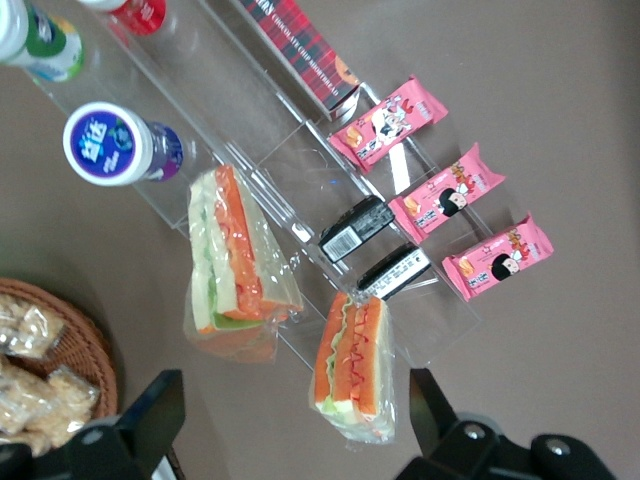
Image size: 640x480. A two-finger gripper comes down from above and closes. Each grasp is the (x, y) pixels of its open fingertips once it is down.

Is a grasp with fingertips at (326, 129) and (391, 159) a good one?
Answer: Yes

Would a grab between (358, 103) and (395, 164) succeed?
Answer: Yes

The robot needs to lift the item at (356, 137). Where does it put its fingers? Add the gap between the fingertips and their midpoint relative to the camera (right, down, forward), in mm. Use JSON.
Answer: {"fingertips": [[369, 101], [403, 150]], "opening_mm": 68, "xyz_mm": [71, -131, 440]}

